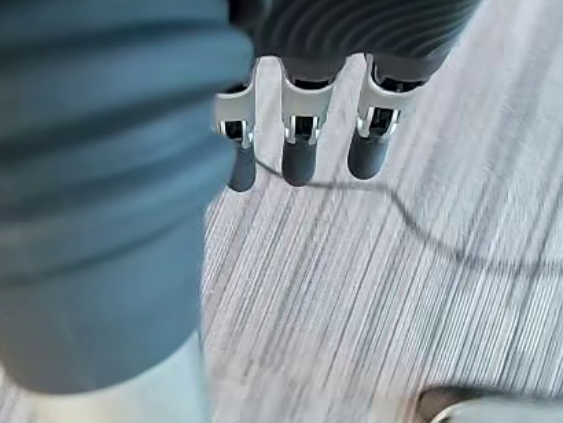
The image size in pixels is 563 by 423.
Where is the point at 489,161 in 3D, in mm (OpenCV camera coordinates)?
(269, -65, 543)

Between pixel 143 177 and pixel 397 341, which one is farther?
pixel 397 341

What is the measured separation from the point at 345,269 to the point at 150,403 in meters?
0.567

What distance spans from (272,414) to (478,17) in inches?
25.20

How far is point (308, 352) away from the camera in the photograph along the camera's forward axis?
0.606 m

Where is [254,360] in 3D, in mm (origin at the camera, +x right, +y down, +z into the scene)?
(-41, 228, 629)

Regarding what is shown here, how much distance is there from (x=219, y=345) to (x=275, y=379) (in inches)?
4.19

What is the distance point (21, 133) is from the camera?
4.6 cm

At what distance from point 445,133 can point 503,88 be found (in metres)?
0.096

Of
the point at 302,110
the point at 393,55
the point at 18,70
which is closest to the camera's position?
the point at 18,70

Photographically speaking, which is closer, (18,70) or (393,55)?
(18,70)

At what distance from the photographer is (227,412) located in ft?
2.048

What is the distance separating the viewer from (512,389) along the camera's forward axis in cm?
49.0

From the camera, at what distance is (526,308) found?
503 mm

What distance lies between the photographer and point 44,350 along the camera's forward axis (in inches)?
2.22

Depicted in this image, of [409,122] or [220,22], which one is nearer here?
[220,22]

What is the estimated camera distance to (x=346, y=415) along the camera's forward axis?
0.571 metres

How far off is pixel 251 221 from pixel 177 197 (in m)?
0.631

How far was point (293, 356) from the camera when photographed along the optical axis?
612 millimetres

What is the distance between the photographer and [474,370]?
20.71 inches

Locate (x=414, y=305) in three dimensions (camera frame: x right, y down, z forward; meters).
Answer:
(0.182, 0.130, 0.570)

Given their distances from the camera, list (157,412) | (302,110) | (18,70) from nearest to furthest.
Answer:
(18,70) → (157,412) → (302,110)

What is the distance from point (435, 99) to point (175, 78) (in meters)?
0.586
